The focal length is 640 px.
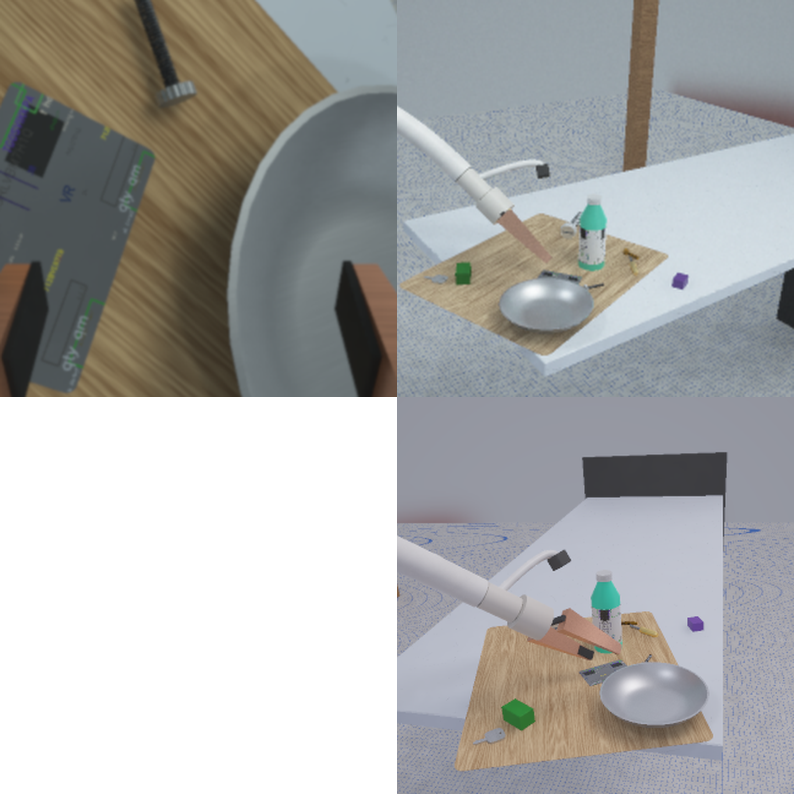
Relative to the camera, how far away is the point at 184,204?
0.748 feet

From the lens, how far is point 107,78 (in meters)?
0.222

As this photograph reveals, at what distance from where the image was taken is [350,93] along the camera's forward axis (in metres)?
0.232

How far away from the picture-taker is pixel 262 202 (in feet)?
0.722

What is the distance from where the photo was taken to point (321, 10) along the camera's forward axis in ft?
0.919

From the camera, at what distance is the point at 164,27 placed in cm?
23.8

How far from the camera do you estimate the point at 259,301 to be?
225 millimetres
